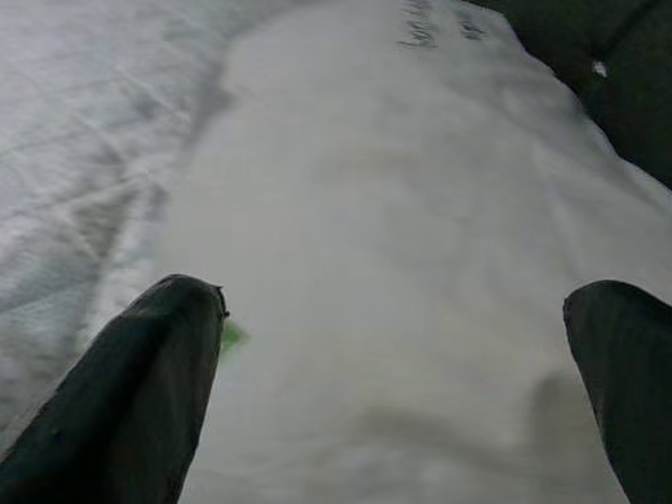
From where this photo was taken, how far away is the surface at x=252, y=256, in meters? 0.263
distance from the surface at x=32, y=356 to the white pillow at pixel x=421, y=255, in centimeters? 29.9
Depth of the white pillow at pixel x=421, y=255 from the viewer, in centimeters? 23.3
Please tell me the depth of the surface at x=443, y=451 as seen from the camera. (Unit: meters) 0.191
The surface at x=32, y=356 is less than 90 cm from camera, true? yep
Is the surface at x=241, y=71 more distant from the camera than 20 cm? yep
